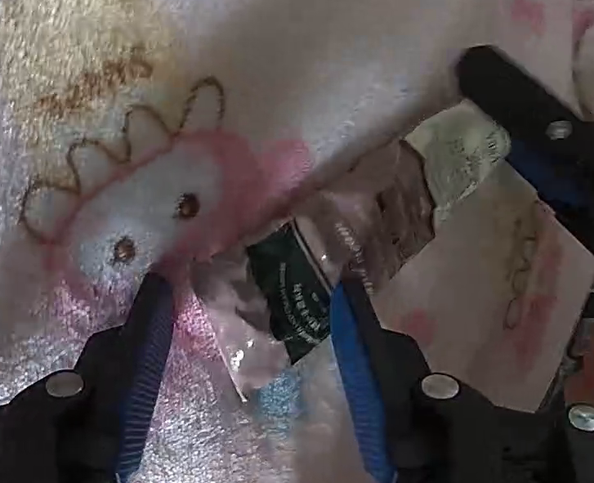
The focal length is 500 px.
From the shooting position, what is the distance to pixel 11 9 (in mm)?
79

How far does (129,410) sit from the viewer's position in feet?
0.260

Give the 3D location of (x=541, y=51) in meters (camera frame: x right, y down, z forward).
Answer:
(0.124, -0.088, 0.216)

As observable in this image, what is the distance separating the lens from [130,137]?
10.4 centimetres

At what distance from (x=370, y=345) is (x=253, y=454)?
74 mm

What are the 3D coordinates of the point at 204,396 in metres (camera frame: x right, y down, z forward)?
(-0.024, 0.043, 0.132)

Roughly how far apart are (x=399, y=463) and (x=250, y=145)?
83 mm

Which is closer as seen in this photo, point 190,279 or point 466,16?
point 190,279

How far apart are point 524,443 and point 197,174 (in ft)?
0.297

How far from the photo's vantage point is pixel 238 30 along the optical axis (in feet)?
0.372

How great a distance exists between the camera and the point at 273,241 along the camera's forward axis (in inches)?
5.00

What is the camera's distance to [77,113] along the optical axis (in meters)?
0.095

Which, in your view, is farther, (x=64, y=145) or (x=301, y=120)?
(x=301, y=120)

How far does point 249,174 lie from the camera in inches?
4.91

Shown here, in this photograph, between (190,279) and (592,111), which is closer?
(190,279)

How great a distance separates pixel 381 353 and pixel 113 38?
0.085 m

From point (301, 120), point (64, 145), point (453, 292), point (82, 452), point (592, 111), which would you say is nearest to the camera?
point (82, 452)

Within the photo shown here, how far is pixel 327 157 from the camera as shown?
0.139 m

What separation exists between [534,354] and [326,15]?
8.96 inches

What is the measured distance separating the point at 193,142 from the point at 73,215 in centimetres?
3.3

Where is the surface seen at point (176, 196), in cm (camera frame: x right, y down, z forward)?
(-2.8, -1.0, 11.4)

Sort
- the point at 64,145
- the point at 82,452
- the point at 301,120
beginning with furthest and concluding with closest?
the point at 301,120 > the point at 64,145 > the point at 82,452

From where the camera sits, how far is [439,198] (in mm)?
152
